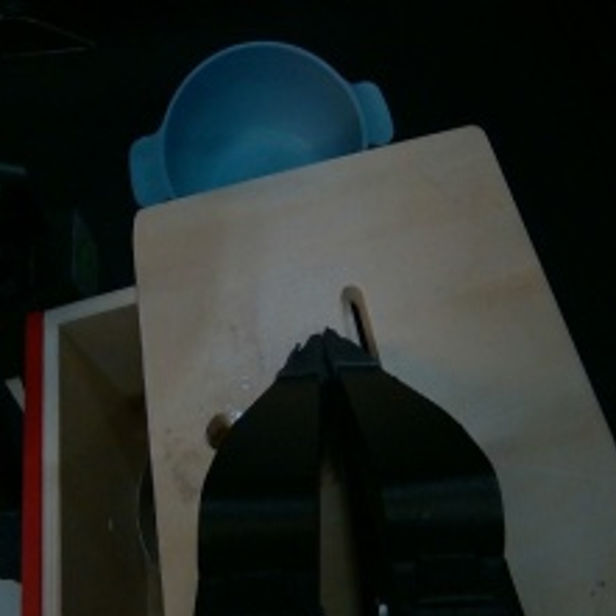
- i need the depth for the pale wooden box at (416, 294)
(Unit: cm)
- About 15.3 centimeters.
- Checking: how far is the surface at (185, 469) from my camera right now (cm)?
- About 13.1 centimeters.
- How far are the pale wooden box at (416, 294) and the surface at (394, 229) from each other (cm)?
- About 2.0 centimeters.
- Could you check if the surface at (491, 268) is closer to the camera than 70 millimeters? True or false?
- False.
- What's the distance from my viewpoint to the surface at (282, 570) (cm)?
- About 7.1 centimeters.
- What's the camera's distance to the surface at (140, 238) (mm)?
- About 152 millimeters.
